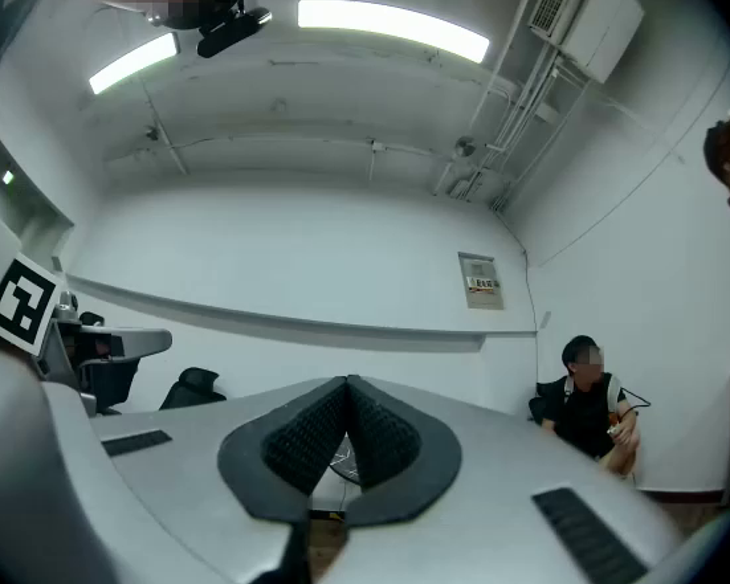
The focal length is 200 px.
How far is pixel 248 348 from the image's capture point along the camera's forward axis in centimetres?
136.8

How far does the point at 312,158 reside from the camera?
183.5 centimetres

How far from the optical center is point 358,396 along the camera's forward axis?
0.327ft

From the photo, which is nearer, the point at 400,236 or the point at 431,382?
the point at 431,382

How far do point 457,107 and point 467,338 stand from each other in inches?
87.54

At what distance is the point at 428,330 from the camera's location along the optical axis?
5.006 ft

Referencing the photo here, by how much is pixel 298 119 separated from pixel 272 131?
310mm

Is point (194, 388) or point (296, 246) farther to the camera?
point (296, 246)

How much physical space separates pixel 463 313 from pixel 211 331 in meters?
2.085

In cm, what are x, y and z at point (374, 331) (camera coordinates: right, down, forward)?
(7.6, 32.0, 160.3)

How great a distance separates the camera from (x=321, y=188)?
1.901 meters

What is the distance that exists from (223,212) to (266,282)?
0.979m

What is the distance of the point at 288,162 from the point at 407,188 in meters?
1.386

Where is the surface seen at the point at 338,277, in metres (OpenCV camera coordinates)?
(-0.205, -0.113, 1.540)

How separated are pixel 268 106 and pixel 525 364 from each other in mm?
3564

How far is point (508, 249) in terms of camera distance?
2035mm

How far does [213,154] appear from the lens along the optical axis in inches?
64.04

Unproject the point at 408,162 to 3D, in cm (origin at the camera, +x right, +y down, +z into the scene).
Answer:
(50.0, -139.9, 191.8)

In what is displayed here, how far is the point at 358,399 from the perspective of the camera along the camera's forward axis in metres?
0.100

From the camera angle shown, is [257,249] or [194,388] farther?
[257,249]

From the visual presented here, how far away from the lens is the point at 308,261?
154.7 centimetres
